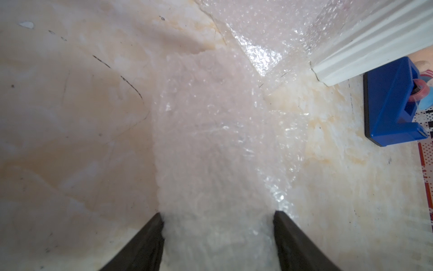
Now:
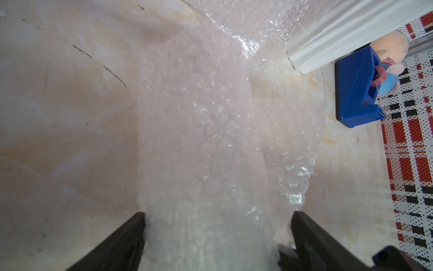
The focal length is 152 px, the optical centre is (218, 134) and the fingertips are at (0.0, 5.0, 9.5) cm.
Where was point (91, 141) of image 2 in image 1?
[103, 152]
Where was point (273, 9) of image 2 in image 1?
[298, 18]
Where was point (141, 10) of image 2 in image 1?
[162, 20]
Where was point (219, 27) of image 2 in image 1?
[238, 37]
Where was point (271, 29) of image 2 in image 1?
[296, 38]
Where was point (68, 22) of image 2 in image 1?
[90, 33]
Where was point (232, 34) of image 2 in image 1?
[252, 45]
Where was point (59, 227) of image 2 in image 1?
[63, 243]
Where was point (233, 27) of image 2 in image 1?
[254, 37]
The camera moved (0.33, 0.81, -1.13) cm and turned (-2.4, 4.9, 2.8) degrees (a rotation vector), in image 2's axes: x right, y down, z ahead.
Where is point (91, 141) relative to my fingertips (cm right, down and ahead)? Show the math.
Match in image 1: (103, 152)
Lens distortion: small
Corrected for the turn = (103, 152) rotated by (2.4, -4.9, -2.8) degrees = (83, 153)
Parallax in y = 153 - 141 = 12 px
Pixels from centre = 153 - 134 = 19 px
Depth = (focal length * move down - pixels from centre * move ahead) / parallax = (152 * 0.81 - 19 * (-1.13)) / 12 = (123.12 - (-21.47)) / 12 = 144.59 / 12 = 12.0 cm
Right of the camera = (x - centre x) * depth / focal length = (91 - 218) * 12.0 / 152 = -10.0 cm
Down from the camera = (y - centre y) * depth / focal length = (141 - 134) * 12.0 / 152 = 0.6 cm
Offset = (right, down, depth) - fingertips = (-10.0, 0.6, 12.0) - (0.0, 5.0, 9.5) = (-10.0, -4.4, 2.5) cm
Would closing now pinch that exact spot? no
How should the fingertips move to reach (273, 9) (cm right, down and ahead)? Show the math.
Match in image 1: (298, 18)
Lens distortion: small
Corrected for the turn = (298, 18) rotated by (2.4, -4.9, -2.8) degrees = (279, 9)
Parallax in x = 279 - 273 = 6 px, too small to triangulate
Depth by eye: about 19.8 cm
Right of the camera: about 7.2 cm
Down from the camera: about -15.2 cm
Offset = (right, down, depth) - fingertips = (7.2, -15.2, 19.8) - (0.0, 5.0, 9.5) = (7.2, -20.2, 10.3) cm
Would closing now pinch that exact spot? no
